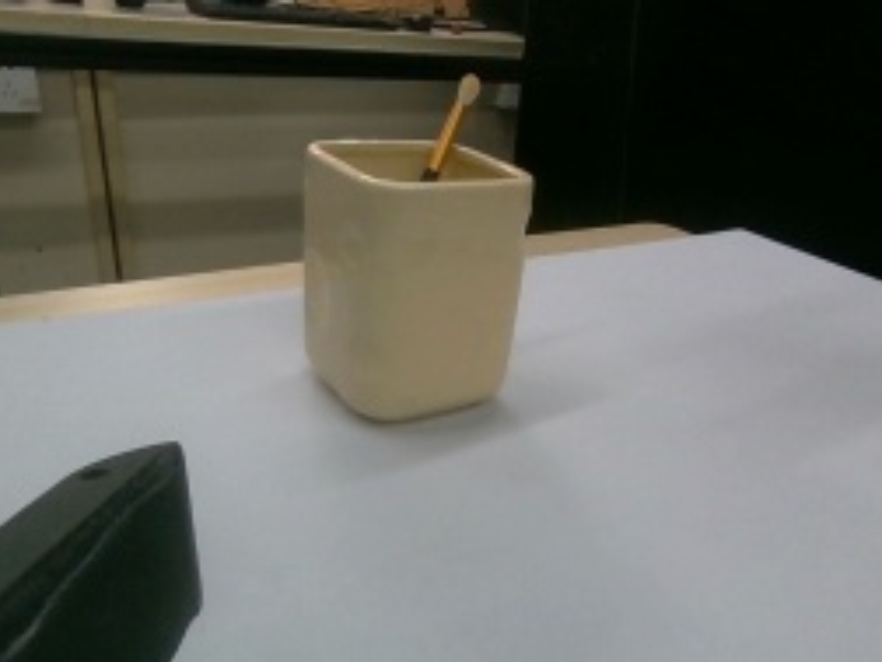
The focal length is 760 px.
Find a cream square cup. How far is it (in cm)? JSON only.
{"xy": [411, 239], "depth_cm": 29.4}
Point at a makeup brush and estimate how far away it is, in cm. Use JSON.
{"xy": [467, 92], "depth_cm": 35.9}
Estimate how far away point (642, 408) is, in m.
0.381
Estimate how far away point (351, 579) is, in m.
0.252
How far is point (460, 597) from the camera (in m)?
0.251
